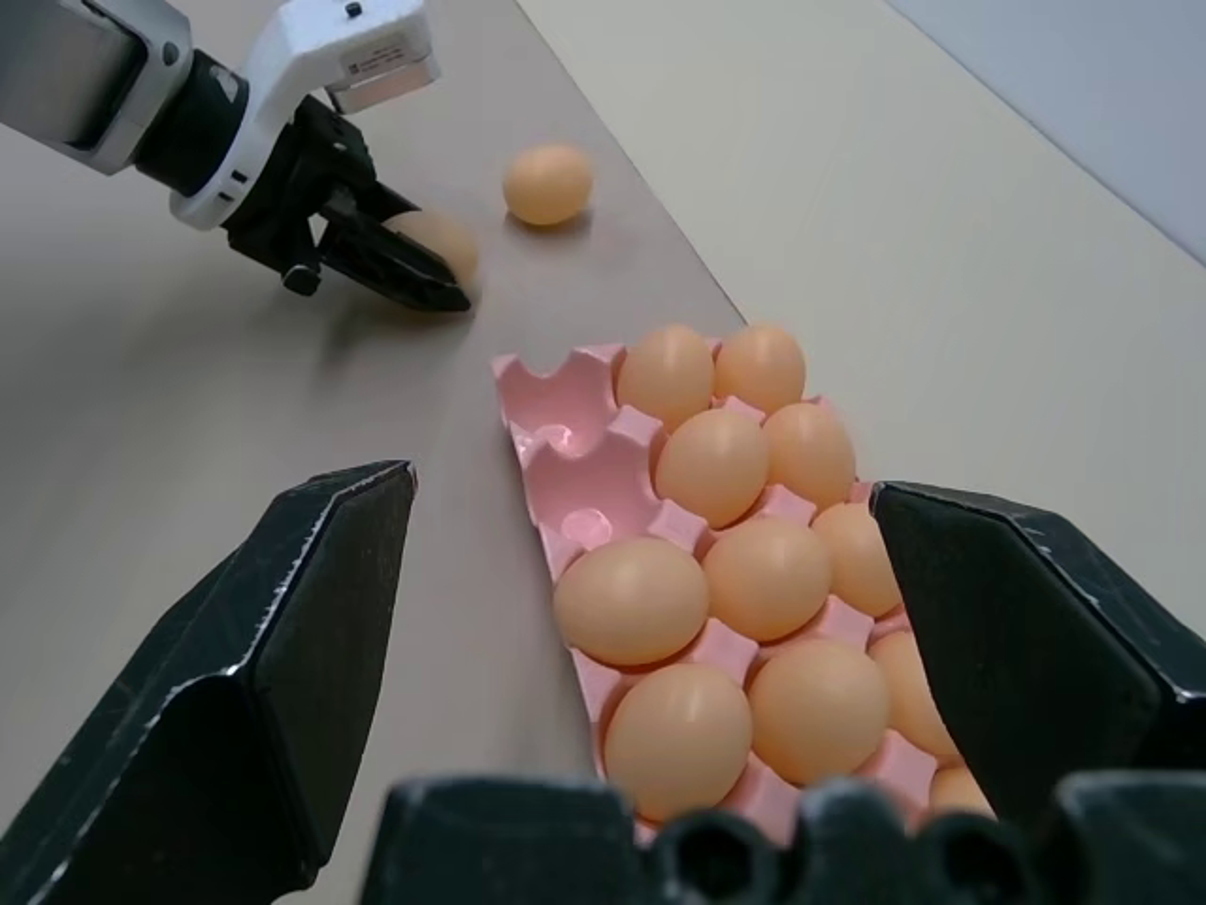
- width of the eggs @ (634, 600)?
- approximately 4.6 cm
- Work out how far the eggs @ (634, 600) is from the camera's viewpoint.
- approximately 21.1 cm
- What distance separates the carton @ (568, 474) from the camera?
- approximately 28.2 cm
